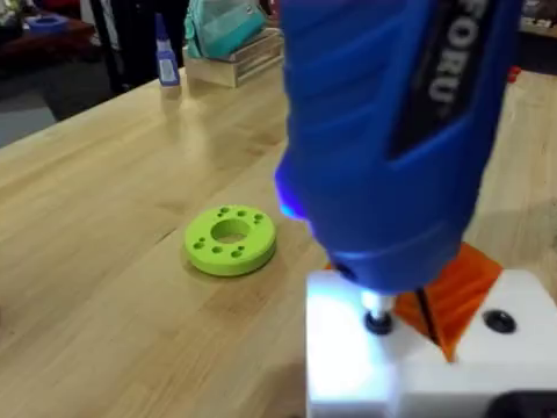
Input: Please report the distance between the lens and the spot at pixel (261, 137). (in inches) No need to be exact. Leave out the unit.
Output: 24
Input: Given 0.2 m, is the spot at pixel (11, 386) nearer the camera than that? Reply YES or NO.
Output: NO
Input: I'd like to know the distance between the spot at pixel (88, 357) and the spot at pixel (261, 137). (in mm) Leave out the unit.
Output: 376
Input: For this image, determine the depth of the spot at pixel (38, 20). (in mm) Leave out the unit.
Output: 1420
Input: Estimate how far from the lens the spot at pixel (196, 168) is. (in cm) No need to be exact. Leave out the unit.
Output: 55
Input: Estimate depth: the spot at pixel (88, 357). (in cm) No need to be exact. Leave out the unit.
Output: 33
